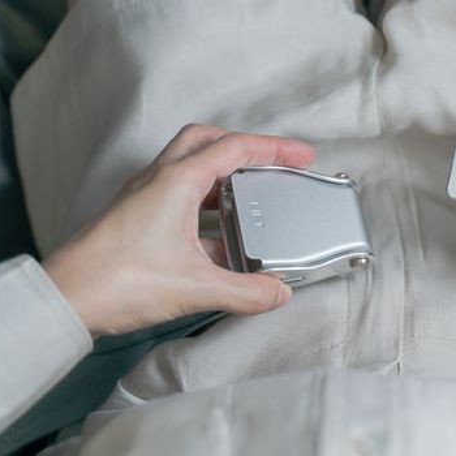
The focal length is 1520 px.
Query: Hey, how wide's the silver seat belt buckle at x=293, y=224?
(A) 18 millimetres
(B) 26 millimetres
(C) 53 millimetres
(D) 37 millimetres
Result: C
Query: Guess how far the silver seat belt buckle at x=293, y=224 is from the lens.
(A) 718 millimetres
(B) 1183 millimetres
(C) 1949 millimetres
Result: A
